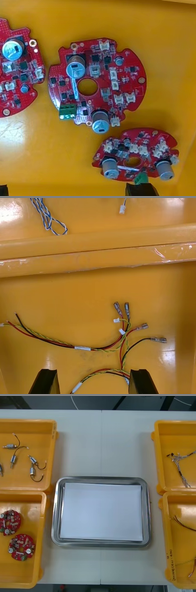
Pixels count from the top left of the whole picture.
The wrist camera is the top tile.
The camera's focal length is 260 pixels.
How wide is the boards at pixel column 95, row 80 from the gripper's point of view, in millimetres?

Roughly 92 mm.

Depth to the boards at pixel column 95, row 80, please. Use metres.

About 0.242 m.

